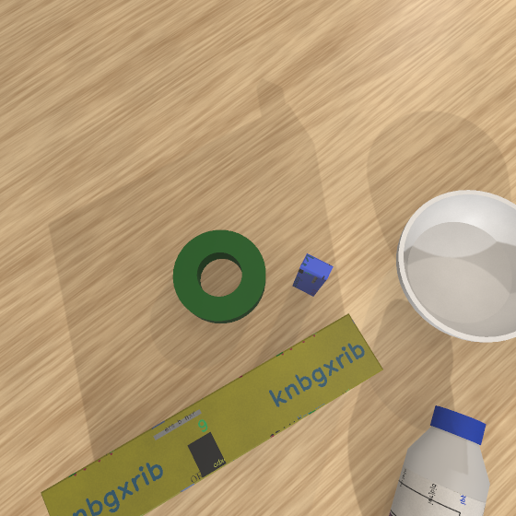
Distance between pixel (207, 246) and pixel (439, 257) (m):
0.171
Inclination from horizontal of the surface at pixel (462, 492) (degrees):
2
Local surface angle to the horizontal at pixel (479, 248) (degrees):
0
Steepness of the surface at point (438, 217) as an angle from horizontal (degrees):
52
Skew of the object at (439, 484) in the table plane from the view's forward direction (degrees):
22
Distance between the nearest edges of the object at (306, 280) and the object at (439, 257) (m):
0.051
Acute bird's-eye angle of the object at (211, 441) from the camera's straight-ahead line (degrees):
61
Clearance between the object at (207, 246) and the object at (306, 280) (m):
0.020
